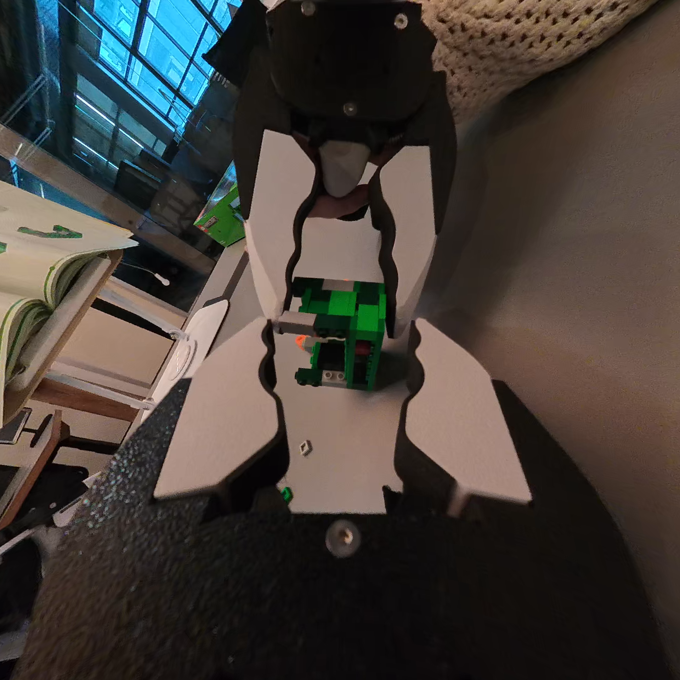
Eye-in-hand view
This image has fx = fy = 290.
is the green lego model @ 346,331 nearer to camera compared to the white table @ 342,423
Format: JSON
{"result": true}
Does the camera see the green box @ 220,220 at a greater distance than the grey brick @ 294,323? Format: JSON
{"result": true}
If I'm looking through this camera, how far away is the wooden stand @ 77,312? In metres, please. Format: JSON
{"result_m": 0.363}
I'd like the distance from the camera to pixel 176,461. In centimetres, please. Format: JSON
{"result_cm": 6.6}
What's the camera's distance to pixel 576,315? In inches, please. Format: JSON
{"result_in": 5.0}
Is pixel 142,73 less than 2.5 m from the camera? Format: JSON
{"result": false}
